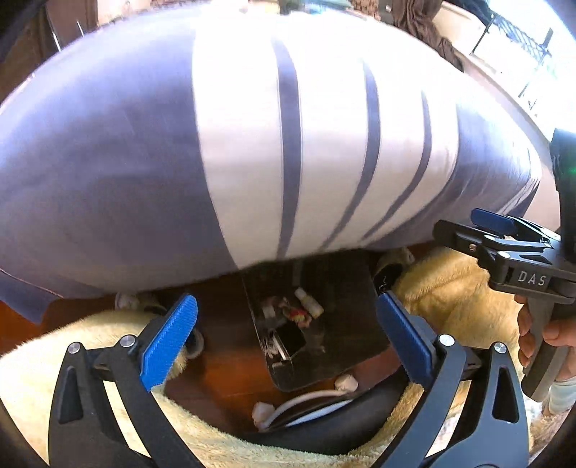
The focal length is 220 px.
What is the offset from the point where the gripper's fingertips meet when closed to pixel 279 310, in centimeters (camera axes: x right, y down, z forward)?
(-2.0, 14.2, 35.2)

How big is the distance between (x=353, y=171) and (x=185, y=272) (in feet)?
0.531

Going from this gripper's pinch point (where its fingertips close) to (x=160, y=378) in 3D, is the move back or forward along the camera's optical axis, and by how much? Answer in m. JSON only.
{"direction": "back", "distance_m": 0.072}

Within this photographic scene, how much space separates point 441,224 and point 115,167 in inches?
8.05

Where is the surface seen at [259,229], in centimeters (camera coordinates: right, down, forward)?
(-2.1, -0.2, 15.8)

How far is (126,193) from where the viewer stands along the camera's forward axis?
0.098 meters

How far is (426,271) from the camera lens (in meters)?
0.375

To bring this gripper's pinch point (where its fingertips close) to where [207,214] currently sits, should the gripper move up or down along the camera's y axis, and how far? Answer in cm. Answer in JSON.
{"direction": "up", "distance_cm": 4.6}

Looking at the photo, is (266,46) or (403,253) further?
(403,253)

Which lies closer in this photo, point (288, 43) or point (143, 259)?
point (288, 43)

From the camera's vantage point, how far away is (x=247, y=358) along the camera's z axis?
1.432 feet

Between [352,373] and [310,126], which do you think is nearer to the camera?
[310,126]

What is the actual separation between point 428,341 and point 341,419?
28.2 centimetres

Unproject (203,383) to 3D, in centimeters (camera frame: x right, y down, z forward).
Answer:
(-19.5, 34.4, 39.1)

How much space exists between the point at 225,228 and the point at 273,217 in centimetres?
3.3

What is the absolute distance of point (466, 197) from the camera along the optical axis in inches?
7.55

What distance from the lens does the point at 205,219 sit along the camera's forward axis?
0.130 m

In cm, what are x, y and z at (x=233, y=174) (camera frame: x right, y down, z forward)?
(-3.0, -3.1, 11.4)

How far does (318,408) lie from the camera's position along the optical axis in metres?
0.270

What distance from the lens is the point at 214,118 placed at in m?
0.095

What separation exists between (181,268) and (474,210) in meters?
0.311

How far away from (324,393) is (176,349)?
41.8cm

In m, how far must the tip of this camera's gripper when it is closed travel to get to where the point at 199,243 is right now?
0.070

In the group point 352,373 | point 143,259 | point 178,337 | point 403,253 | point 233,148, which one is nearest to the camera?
point 178,337

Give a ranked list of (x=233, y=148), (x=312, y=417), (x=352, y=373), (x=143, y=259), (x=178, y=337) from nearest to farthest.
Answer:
(x=178, y=337) → (x=233, y=148) → (x=143, y=259) → (x=312, y=417) → (x=352, y=373)

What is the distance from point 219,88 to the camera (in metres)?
0.088

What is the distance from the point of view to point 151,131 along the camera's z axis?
0.087 m
